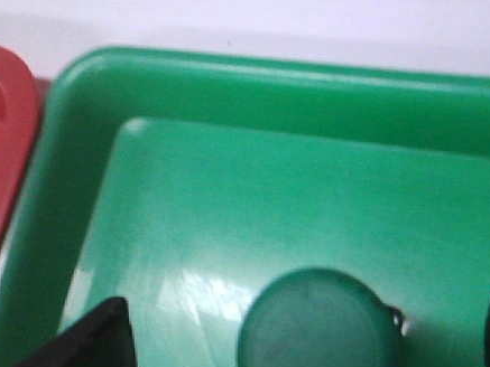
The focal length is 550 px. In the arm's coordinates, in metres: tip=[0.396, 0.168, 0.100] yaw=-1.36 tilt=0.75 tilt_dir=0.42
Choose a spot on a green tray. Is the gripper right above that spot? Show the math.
Green tray: pixel (436, 189)
Where the gripper would land: (329, 339)
Offset right in the picture ≈ 0.031 m
Offset up in the picture ≈ 0.062 m
Picture right, in the arm's axes = (cos(yaw), sin(yaw)) = (cos(-1.36), sin(-1.36)) = (0.209, -0.978)
Picture up, in the arm's axes = (-sin(yaw), cos(yaw)) = (0.978, 0.209)
Move = offset right * picture right + offset up * picture up = 0.031 * (0.209, -0.978) + 0.062 * (0.978, 0.209) = (0.067, -0.017) m
Goal = tip + move = (0.396, 0.168) + (0.067, -0.017) = (0.463, 0.151) m
Length of the move = sqrt(0.067^2 + (-0.017)^2) = 0.069 m
Lined up (within 0.02 m)? 0.069 >= 0.02, so no
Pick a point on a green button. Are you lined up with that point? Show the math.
Green button: pixel (320, 340)
Where the gripper would land: (329, 339)
Offset right in the picture ≈ -0.002 m
Offset up in the picture ≈ -0.001 m
Picture right, in the arm's axes = (cos(yaw), sin(yaw)) = (cos(-1.36), sin(-1.36)) = (0.209, -0.978)
Picture up, in the arm's axes = (-sin(yaw), cos(yaw)) = (0.978, 0.209)
Move = offset right * picture right + offset up * picture up = -0.002 * (0.209, -0.978) + (-0.001) * (0.978, 0.209) = (-0.001, 0.002) m
Goal = tip + move = (0.396, 0.168) + (-0.001, 0.002) = (0.395, 0.170) m
Length of the move = sqrt((-0.001)^2 + 0.002^2) = 0.002 m
Lined up (within 0.02 m)? 0.002 < 0.02, so yes
